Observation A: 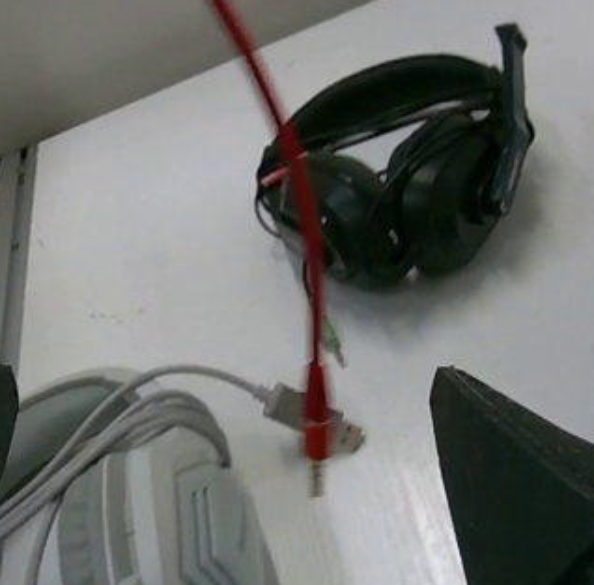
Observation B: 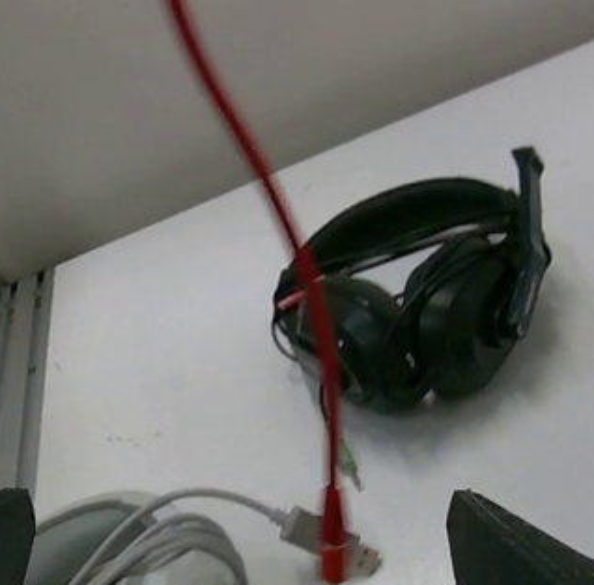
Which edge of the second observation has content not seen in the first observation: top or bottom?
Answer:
Top
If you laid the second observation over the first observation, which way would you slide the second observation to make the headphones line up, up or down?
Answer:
Up
